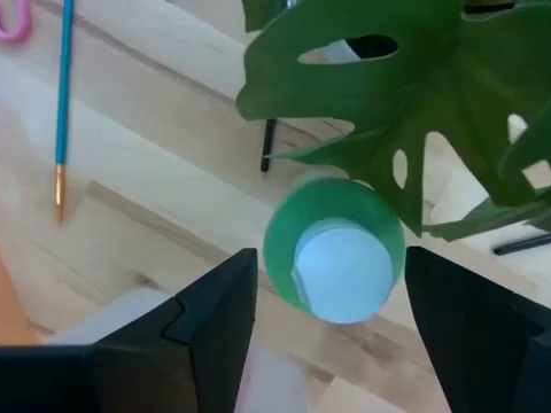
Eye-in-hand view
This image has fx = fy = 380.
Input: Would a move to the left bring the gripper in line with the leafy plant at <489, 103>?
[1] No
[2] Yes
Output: 1
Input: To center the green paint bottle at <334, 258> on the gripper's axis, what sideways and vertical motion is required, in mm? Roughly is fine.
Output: left: 2 mm and up: 6 mm
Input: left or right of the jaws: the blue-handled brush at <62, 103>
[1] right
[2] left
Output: 2
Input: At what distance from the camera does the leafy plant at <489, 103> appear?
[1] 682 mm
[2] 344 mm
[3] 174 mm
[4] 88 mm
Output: 4
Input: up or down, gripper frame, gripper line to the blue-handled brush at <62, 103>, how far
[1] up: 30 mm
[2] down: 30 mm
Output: 1
